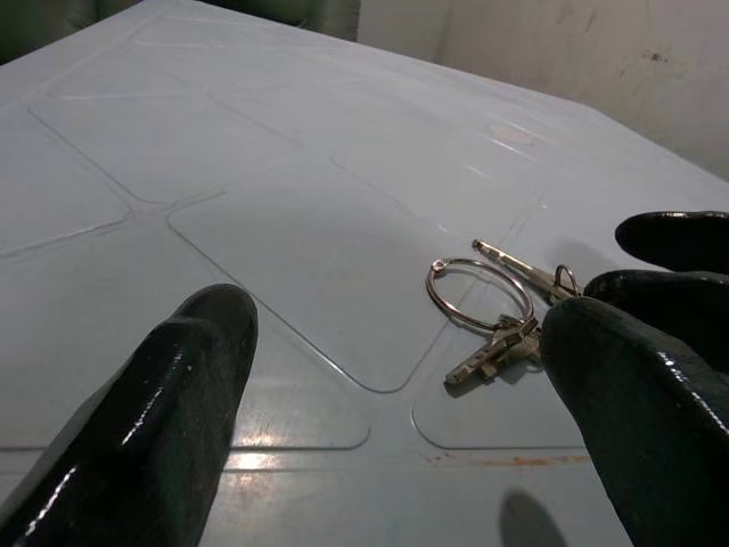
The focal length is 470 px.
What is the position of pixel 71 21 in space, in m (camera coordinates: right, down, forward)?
(-0.730, -0.601, 1.097)

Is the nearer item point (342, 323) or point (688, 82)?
point (342, 323)

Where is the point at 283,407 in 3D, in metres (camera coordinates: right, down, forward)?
(-0.021, 0.032, 0.106)

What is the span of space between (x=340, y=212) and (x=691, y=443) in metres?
0.158

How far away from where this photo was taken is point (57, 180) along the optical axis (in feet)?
0.520

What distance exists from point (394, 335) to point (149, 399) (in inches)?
3.41

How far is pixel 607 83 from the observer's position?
95.7 centimetres

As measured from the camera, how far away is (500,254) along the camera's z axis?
20.0cm

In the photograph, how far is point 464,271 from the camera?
183 mm

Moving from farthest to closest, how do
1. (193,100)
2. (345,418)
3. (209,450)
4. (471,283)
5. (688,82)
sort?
(688,82), (193,100), (471,283), (345,418), (209,450)

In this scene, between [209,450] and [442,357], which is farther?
[442,357]

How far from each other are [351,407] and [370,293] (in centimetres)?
5.0

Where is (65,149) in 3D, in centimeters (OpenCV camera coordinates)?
(-12.1, -4.7, 17.9)

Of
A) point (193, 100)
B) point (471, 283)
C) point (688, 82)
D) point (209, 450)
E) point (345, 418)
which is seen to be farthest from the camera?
point (688, 82)

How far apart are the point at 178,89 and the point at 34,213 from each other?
0.177 meters

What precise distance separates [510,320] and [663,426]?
0.093 meters

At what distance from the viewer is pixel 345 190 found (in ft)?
0.723

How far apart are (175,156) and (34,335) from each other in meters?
0.119

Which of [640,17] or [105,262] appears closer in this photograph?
[105,262]

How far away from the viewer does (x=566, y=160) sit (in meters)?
0.421

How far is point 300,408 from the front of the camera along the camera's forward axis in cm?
10.7

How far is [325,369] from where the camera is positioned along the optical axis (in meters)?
0.120

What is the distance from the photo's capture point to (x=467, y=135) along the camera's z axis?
0.396 m
